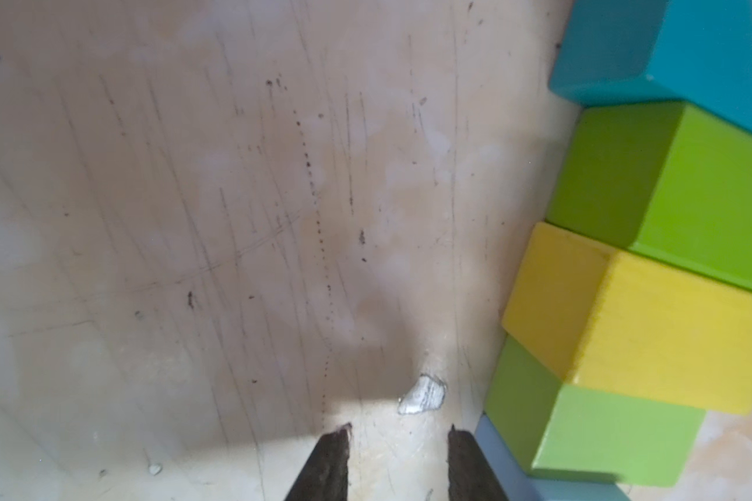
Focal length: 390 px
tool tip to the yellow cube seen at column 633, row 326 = 6.2 centimetres
